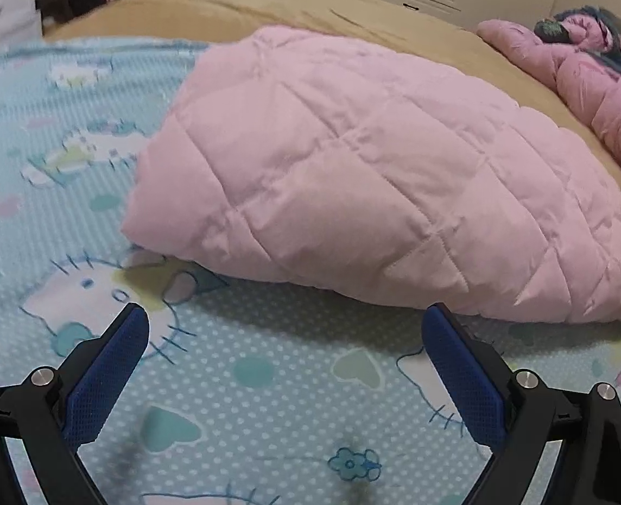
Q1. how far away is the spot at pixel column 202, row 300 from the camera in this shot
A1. 18.9 centimetres

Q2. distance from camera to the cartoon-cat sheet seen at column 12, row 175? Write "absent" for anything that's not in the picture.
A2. 19.5 centimetres

